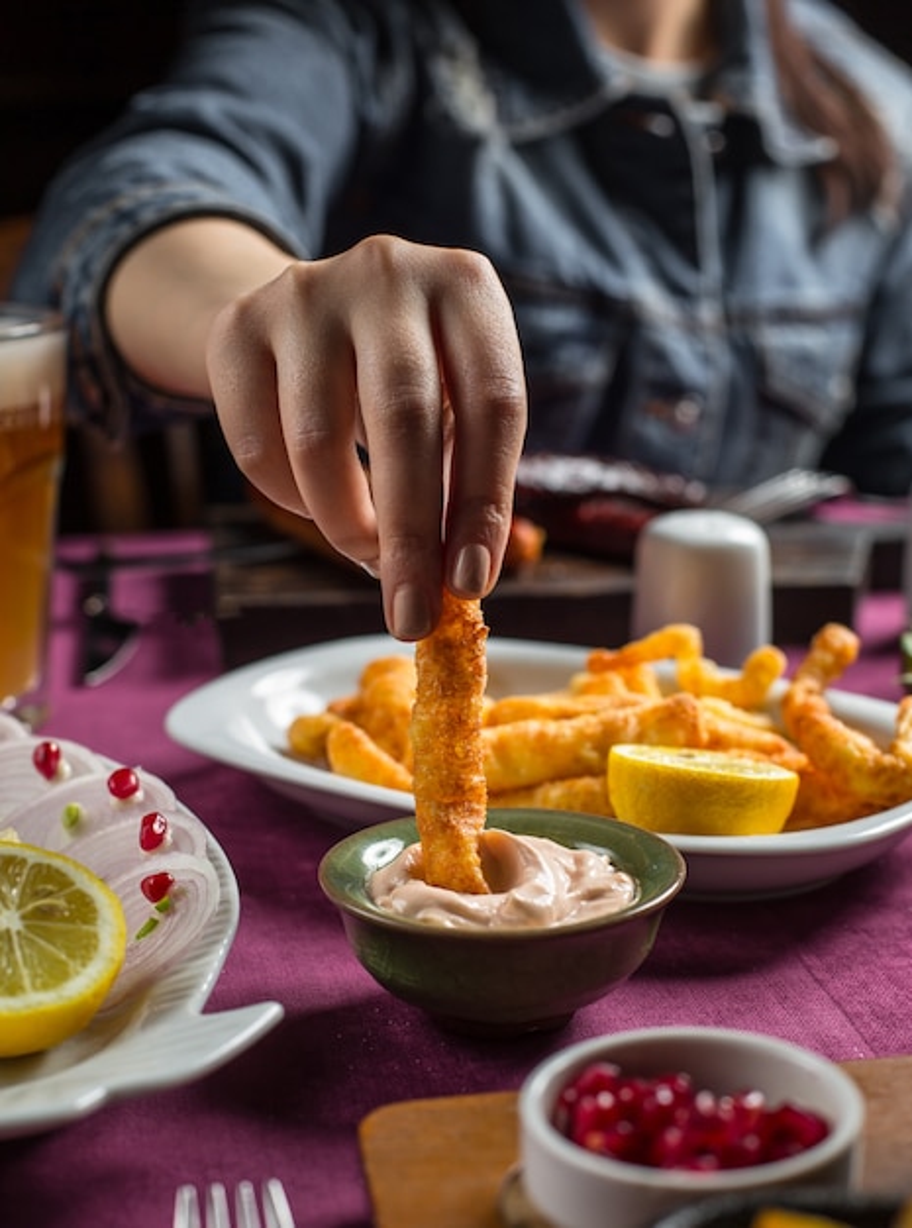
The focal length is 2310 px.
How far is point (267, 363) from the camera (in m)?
0.698
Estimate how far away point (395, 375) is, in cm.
65.7
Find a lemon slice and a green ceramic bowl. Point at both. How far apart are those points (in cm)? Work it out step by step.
Lemon slice: pixel (699, 791), depth ≈ 70.8 cm
Green ceramic bowl: pixel (505, 956), depth ≈ 61.1 cm
Offset in the image plane ≈ 7.1 cm
Depth offset = 70.8 - 61.1 = 9.7 cm
Straight-line distance = √(offset in the image plane² + depth offset²) = √(7.1² + 9.7²) = 12.0 cm
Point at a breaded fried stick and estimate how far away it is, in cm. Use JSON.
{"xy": [452, 746], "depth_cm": 65.9}
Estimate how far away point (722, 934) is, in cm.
71.4
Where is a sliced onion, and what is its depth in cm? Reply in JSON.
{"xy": [85, 811], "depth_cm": 70.5}
